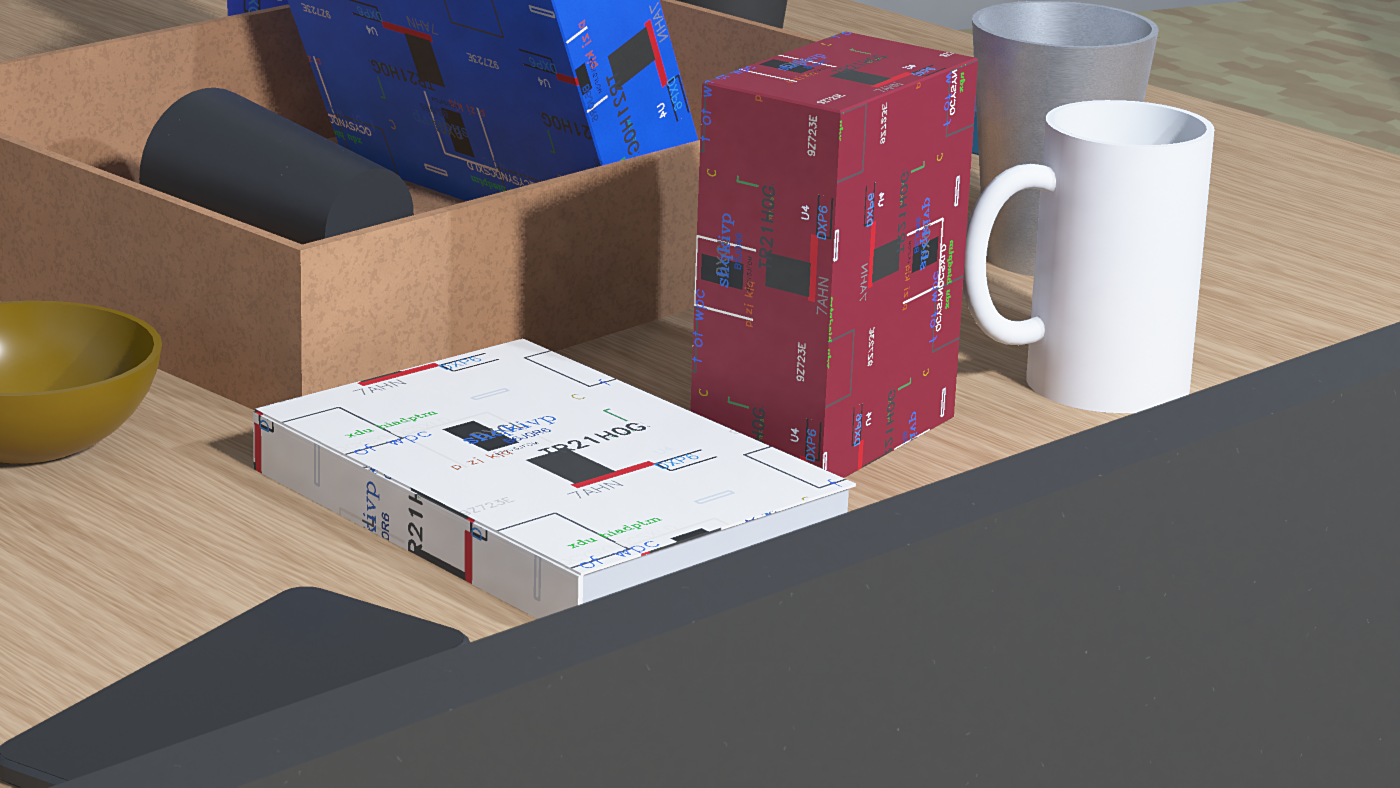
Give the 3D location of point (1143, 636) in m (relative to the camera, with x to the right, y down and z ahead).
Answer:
(0.100, 0.055, 0.733)

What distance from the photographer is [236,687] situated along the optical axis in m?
1.052

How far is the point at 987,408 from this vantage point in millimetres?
1335

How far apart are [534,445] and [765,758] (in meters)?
0.567

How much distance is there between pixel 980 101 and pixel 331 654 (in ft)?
1.725

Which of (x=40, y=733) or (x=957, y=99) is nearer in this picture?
(x=40, y=733)

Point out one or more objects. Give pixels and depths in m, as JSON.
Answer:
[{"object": "cup", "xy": [266, 170], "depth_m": 1.411}, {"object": "box", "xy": [833, 247], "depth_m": 1.209}]

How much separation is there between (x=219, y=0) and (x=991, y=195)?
0.743 metres

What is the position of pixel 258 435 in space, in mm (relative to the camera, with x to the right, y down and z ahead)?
(-168, 16, 1238)

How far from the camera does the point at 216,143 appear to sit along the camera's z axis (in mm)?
1431

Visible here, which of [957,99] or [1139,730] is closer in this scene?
[1139,730]

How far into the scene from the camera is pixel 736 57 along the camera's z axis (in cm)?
162.3

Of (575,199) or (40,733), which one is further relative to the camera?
(575,199)

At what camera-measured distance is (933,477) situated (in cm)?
126.3

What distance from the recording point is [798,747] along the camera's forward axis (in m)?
0.660

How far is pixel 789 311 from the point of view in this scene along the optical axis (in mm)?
1229

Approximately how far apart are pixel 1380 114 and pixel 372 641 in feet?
11.503

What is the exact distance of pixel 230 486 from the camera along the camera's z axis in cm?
123.0
